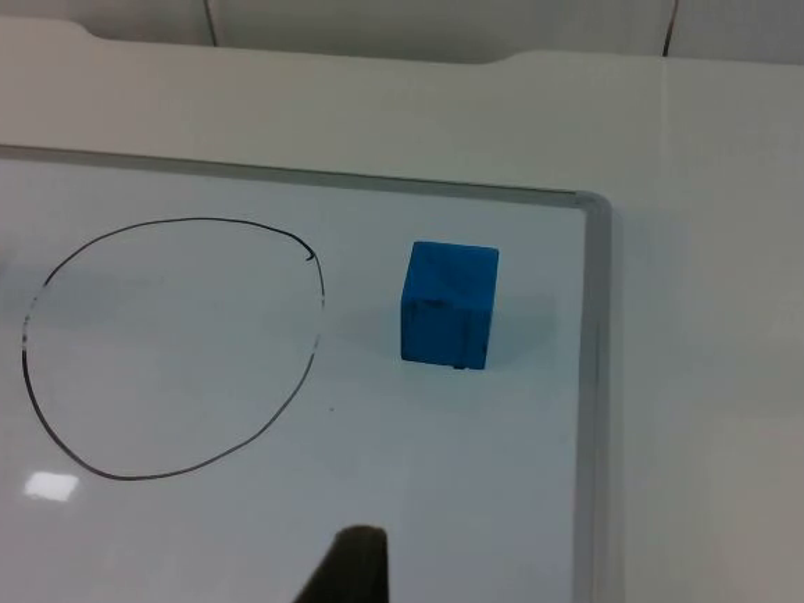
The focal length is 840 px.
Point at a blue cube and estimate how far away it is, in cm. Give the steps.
Location: (449, 304)
Edge pixels: (439, 364), (455, 245)
Apparent size = √((455 − 439)² + (364 − 245)²) = 120 px
True size ≈ 6.8 cm
Depth = focal length × true size ÷ apparent size = 840 × 6.8 ÷ 120 = 47.6 cm
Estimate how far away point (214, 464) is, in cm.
44.8
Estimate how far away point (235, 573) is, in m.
0.407
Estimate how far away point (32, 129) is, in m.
0.657
